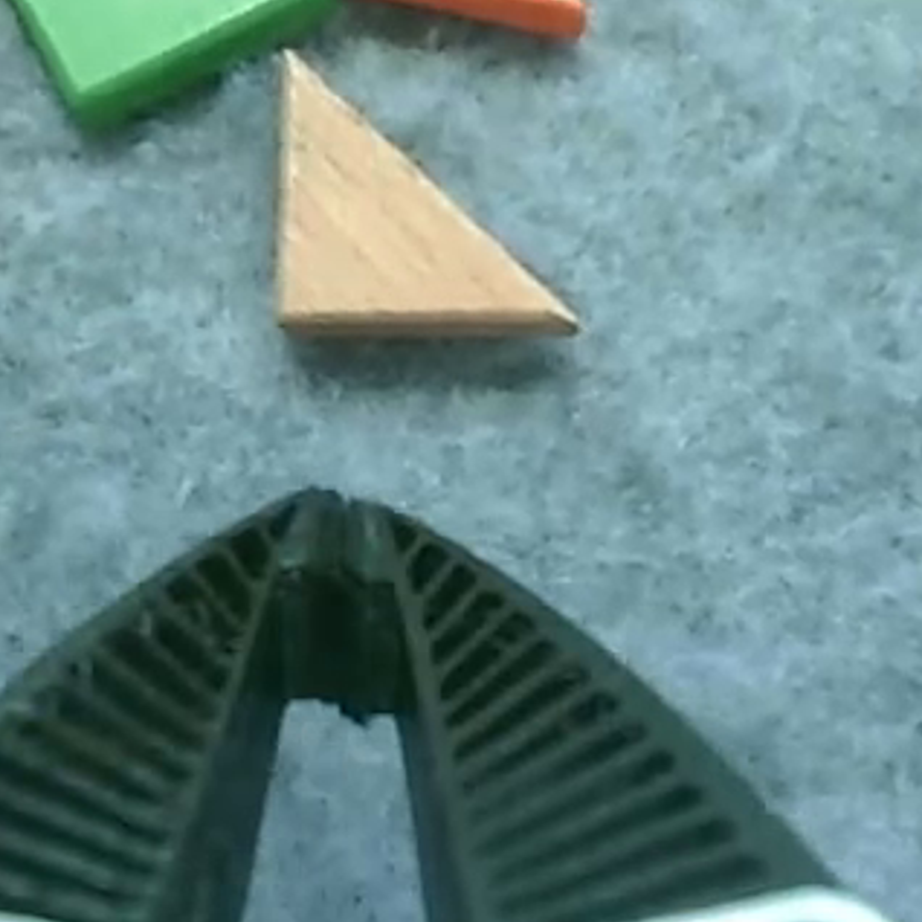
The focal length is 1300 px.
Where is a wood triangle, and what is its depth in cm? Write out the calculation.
Pixel: (381, 227)
Opposite edges: (296, 335), (436, 184)
Size in the image = sqrt((436 - 296)^2 + (335 - 184)^2) = 206 px
True size: about 2.4 cm
Depth = focal length * true size / size in the image = 1300 * 2.4 / 206 = 15.1 cm
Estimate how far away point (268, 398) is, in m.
0.158
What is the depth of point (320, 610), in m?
0.115
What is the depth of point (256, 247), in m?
0.163
